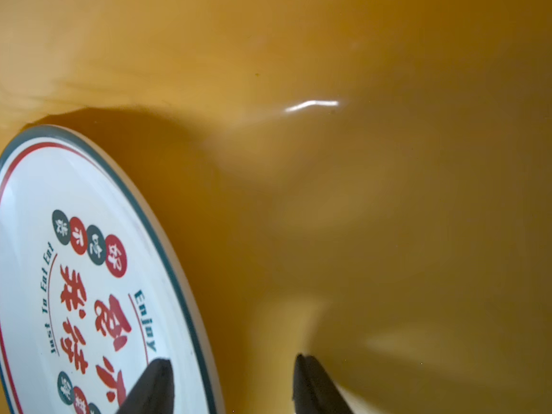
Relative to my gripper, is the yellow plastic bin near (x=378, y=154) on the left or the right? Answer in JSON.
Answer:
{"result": "right"}
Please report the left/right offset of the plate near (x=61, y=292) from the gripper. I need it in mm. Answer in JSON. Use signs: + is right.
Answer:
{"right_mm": -92}
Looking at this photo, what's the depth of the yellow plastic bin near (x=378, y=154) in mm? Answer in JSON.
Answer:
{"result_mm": 80}
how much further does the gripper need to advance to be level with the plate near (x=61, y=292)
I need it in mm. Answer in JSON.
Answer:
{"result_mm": 73}
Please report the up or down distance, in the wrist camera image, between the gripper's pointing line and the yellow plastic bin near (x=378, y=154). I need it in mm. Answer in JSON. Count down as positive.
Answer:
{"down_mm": -59}
